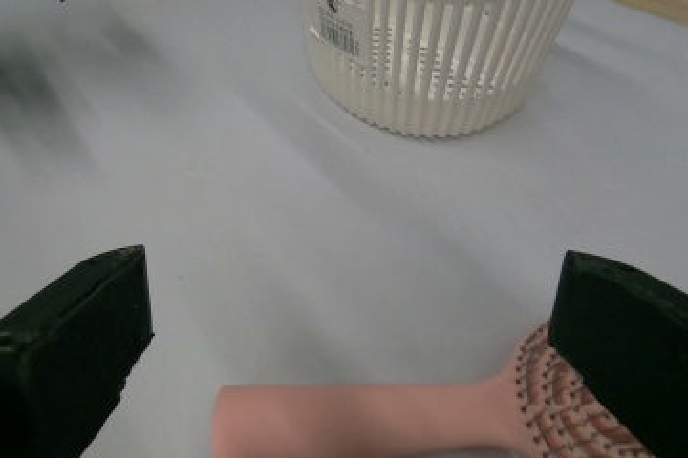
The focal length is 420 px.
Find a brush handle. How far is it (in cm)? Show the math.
Position in the image: (278, 422)
Endpoints: (214, 425), (518, 415)
Apparent size = √((518 − 214)² + (425 − 415)²) = 304 px
True size ≈ 10.3 cm
Depth = focal length × true size ÷ apparent size = 420 × 10.3 ÷ 304 = 14.2 cm
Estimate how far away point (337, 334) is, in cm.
18.3
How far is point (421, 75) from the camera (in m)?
0.208
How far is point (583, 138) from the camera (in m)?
0.236
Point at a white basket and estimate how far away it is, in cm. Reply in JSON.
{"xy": [427, 63], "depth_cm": 20.0}
